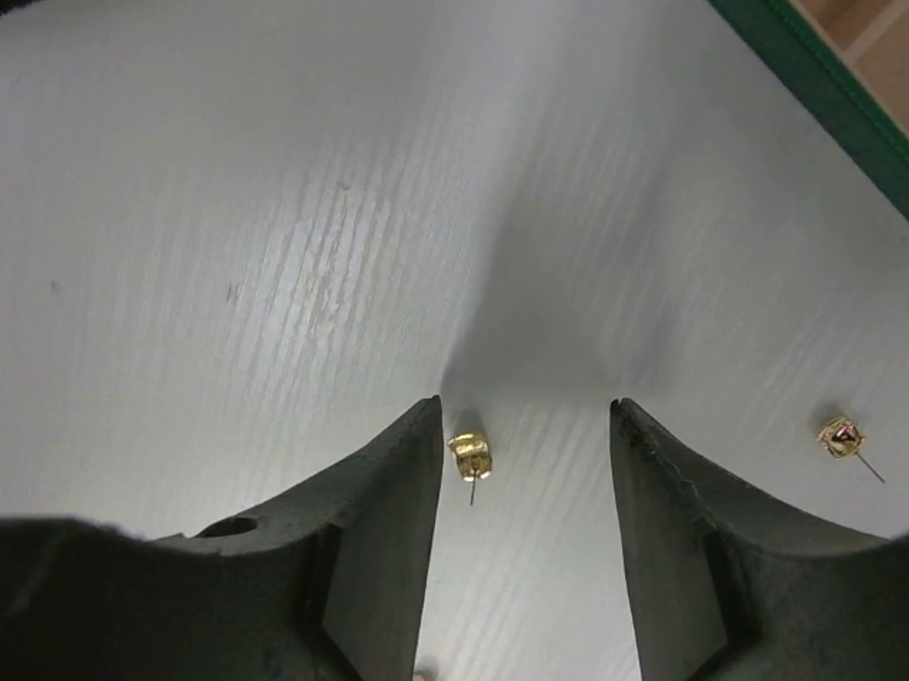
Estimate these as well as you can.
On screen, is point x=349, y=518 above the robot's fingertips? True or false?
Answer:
False
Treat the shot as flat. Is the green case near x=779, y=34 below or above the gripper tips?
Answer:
Above
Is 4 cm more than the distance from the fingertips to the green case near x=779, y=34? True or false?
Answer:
False
